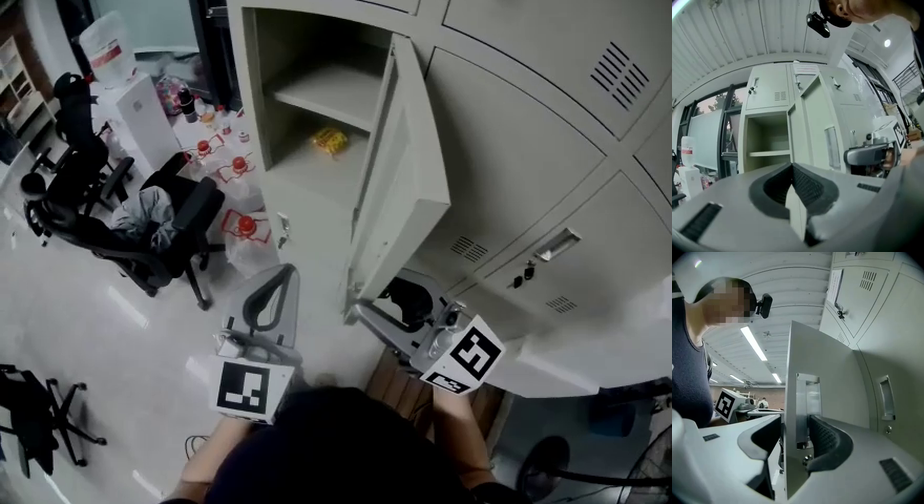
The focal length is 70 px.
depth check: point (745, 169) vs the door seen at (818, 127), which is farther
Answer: Point (745, 169), by depth.
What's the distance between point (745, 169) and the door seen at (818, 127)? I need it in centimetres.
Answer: approx 39.2 cm
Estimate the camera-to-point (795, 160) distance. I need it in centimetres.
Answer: Approximately 30.9 cm.
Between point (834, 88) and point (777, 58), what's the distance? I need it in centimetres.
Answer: Best guess: 134.2 cm.
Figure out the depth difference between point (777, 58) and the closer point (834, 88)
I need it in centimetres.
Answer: About 61.4 cm further away.
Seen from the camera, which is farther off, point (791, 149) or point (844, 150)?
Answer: It would be point (791, 149).
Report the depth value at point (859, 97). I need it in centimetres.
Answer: It's roughly 49.5 cm from the lens.
